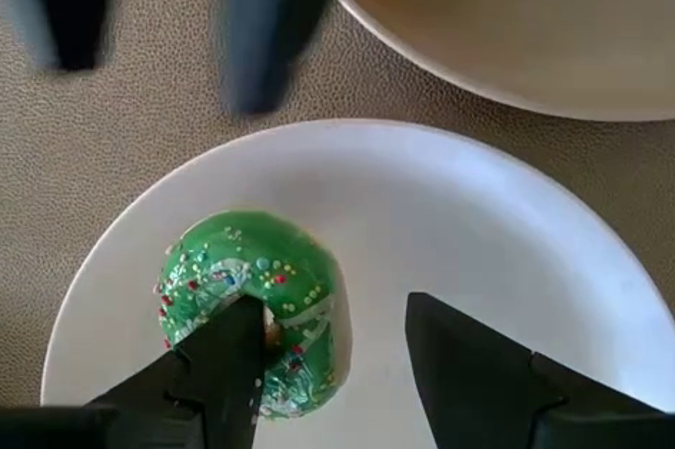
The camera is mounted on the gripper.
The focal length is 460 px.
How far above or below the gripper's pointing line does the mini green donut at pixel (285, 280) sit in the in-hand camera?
up by 1.4 cm
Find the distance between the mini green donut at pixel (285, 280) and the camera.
9.7 cm
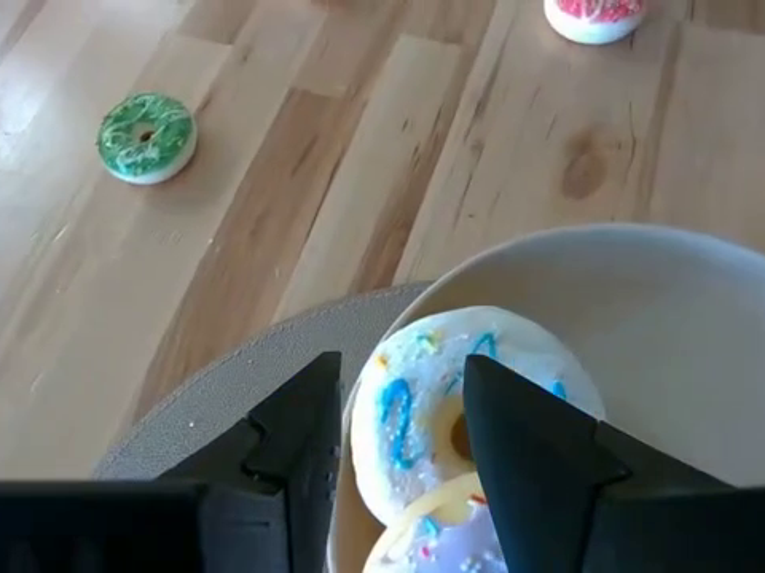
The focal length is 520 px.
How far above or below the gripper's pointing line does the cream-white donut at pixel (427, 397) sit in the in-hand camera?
down by 2.8 cm
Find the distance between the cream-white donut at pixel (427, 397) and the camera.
15.7 cm
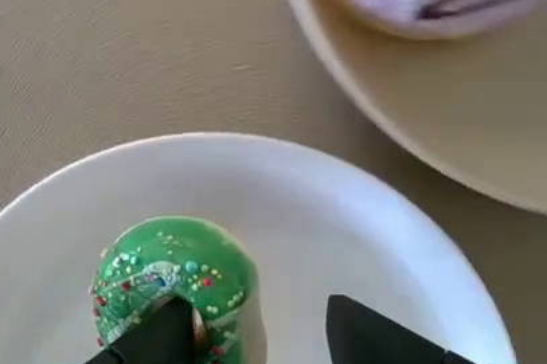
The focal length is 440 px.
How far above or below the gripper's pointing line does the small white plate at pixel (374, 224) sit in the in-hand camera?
up by 1.4 cm
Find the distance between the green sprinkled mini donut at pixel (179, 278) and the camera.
9.6 cm
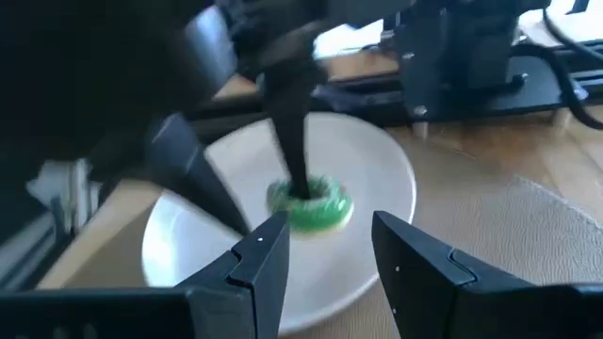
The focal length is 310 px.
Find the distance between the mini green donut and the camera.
15.1 cm
